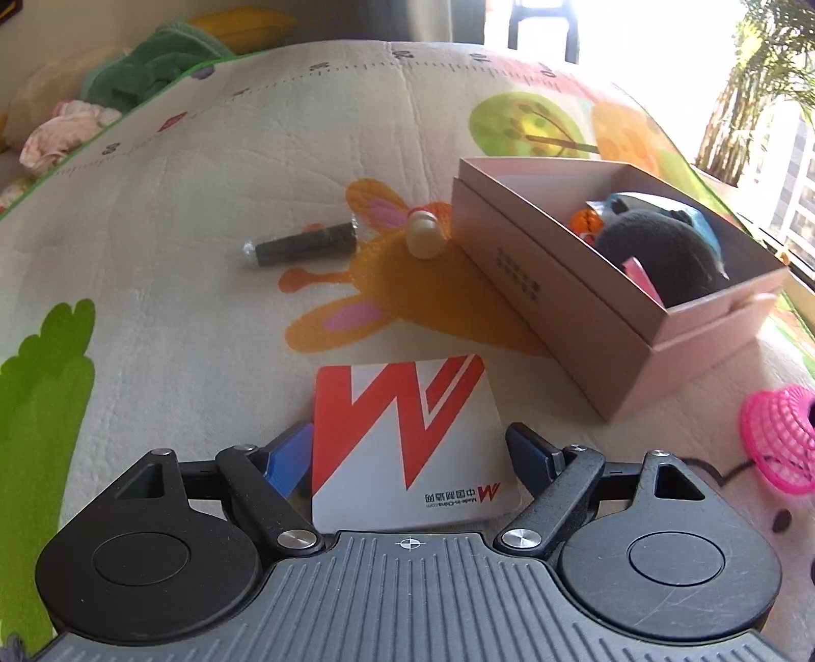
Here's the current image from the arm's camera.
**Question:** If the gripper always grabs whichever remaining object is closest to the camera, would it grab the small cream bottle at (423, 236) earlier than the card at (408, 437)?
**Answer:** no

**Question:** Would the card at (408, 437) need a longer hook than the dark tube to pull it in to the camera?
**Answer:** no

